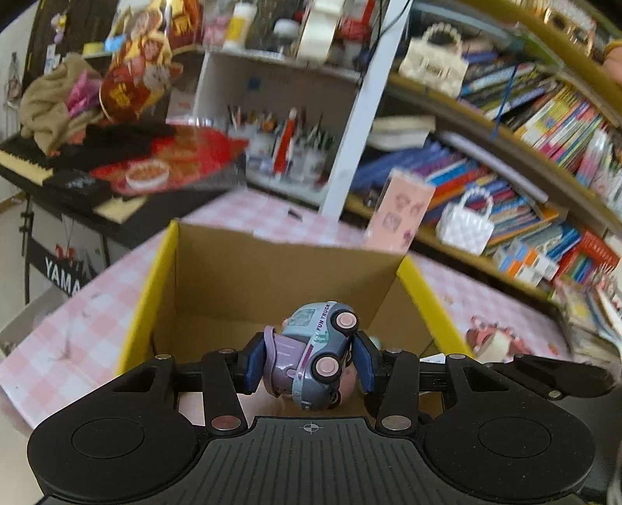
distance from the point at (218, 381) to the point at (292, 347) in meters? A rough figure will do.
About 0.05 meters
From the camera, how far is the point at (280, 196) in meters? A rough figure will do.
About 0.65 meters
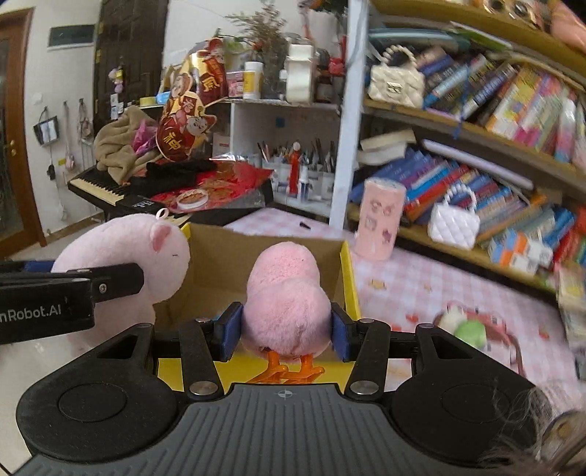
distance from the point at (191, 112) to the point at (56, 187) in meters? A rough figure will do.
About 1.95 meters
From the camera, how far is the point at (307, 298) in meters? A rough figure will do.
About 0.12 meters
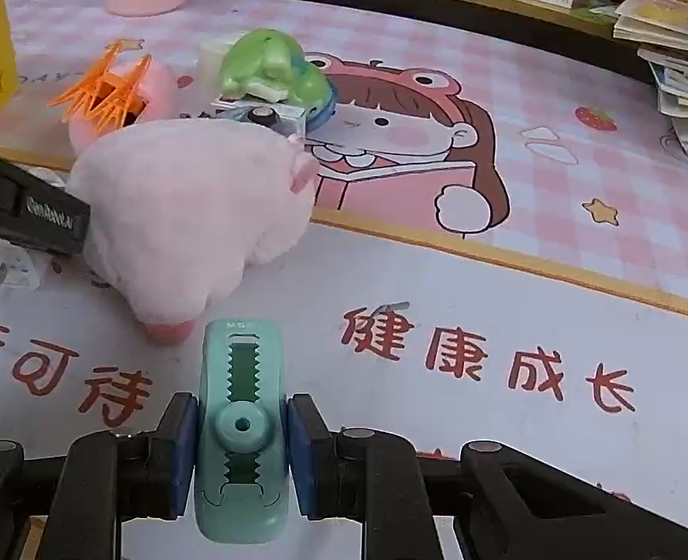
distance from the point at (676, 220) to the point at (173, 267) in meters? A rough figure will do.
About 0.32 meters
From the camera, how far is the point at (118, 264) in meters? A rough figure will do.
About 0.20 meters
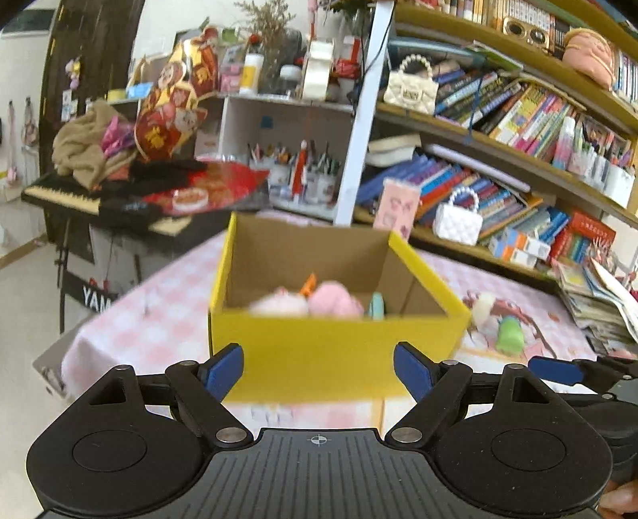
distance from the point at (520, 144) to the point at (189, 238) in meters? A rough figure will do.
About 0.83 meters
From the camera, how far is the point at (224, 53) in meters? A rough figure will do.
About 0.89 meters
